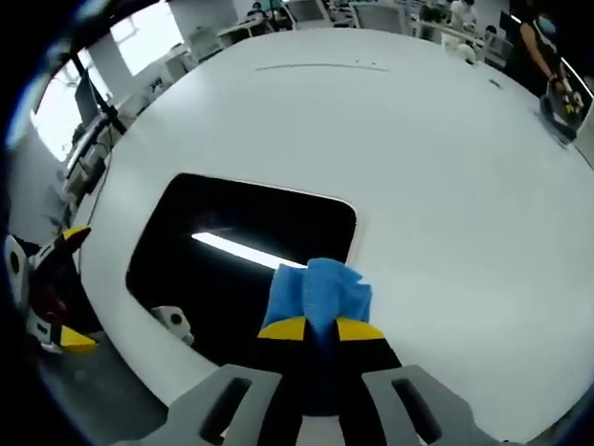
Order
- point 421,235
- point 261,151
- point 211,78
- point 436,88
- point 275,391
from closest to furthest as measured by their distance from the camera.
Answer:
point 275,391 → point 421,235 → point 261,151 → point 436,88 → point 211,78

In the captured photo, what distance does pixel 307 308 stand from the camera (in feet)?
0.341

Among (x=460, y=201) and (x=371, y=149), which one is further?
(x=371, y=149)

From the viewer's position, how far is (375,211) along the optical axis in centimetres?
15.6

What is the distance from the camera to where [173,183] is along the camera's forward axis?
21.7 centimetres

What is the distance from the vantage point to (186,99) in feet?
1.251

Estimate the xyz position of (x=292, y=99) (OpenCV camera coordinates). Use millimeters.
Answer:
(-10, -183, 258)

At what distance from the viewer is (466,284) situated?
11.2cm

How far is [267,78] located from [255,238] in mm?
337

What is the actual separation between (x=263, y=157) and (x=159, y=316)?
19.5 centimetres

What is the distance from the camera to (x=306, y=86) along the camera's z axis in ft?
0.896

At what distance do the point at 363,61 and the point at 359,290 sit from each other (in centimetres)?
44.4

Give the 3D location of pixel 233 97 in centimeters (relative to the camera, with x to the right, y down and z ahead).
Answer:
(-11.9, -23.0, 30.5)

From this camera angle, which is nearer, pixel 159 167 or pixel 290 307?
pixel 290 307

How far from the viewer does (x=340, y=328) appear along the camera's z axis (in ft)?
0.293

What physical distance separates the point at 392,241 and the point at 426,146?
0.412 ft

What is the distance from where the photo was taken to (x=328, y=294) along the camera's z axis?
0.107m

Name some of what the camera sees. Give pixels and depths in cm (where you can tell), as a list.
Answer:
- blue cleaning cloth (319, 293): 10.7 cm
- dark rectangular mirror (223, 248)
- ceiling light strip (242, 251): 15.7 cm
